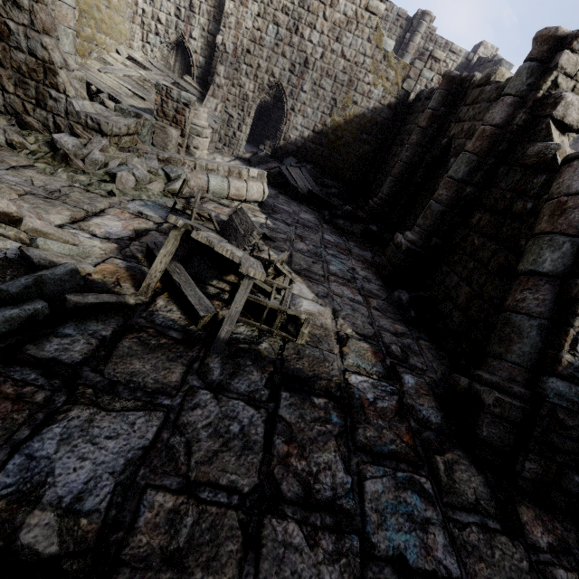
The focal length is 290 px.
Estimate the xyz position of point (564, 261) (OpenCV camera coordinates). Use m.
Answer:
(3.77, -0.38, 3.96)

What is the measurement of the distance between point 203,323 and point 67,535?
2.27 meters

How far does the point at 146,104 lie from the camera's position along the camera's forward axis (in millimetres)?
12031

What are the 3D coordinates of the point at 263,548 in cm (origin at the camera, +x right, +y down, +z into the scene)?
(-19, 193, 216)

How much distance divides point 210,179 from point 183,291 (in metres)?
5.50

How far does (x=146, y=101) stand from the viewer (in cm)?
1213

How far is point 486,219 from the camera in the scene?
621 centimetres

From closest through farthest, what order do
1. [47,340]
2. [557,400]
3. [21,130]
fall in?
[47,340] < [557,400] < [21,130]

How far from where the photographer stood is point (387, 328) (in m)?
5.86

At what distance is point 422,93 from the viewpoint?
12961 mm

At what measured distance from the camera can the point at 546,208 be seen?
4.36m

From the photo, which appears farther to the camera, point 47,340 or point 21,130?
point 21,130

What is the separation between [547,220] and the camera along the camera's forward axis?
13.9ft

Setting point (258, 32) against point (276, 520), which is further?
point (258, 32)

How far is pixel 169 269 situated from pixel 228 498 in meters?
3.04

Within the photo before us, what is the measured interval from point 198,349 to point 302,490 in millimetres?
1853

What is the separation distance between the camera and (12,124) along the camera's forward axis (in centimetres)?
629

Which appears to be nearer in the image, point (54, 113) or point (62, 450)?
point (62, 450)

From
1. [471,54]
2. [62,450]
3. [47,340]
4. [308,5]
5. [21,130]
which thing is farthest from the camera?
[471,54]

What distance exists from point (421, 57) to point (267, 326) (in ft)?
52.5

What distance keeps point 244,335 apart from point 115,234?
2951 millimetres

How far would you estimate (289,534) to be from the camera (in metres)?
2.29

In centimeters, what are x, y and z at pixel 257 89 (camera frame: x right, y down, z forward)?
(-162, -1008, 1456)
